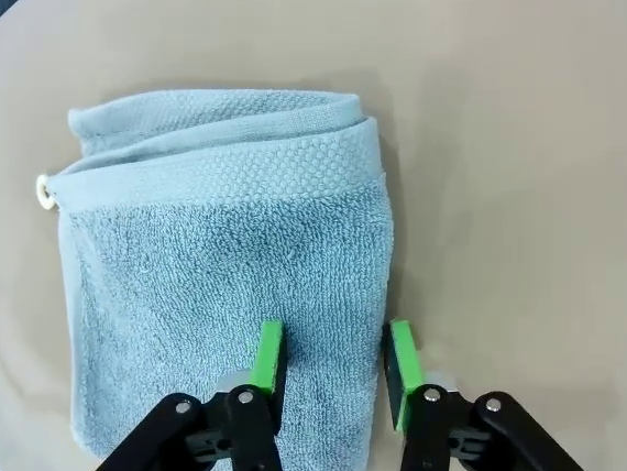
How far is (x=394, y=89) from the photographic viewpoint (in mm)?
137

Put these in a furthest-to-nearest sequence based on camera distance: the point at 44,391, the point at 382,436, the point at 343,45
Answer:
the point at 44,391, the point at 382,436, the point at 343,45

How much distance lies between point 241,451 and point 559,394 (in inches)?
5.27

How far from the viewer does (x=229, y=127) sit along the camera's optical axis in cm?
13.4

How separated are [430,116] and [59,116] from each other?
20.8 centimetres

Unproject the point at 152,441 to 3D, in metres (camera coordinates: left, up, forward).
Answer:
(0.041, -0.052, 0.086)

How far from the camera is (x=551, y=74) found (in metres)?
0.116

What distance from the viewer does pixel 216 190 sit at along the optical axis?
134 mm

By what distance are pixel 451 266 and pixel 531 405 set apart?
74 millimetres

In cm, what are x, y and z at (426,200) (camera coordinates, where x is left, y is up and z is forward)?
(-4.1, 1.3, 14.1)

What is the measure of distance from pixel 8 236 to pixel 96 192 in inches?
6.61

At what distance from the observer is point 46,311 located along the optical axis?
0.801 ft

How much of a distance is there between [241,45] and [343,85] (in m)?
0.049

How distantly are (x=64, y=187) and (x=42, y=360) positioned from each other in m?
0.193

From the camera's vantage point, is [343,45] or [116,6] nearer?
[343,45]

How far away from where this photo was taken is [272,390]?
0.357ft

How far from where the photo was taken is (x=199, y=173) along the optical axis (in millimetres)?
135

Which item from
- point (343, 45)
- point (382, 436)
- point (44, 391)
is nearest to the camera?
point (343, 45)

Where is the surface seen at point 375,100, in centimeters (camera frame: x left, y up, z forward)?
(-2.3, 5.0, 14.0)

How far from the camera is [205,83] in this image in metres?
0.161

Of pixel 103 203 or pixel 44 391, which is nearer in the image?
pixel 103 203

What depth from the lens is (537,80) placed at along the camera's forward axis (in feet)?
0.388

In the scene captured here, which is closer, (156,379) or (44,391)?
(156,379)
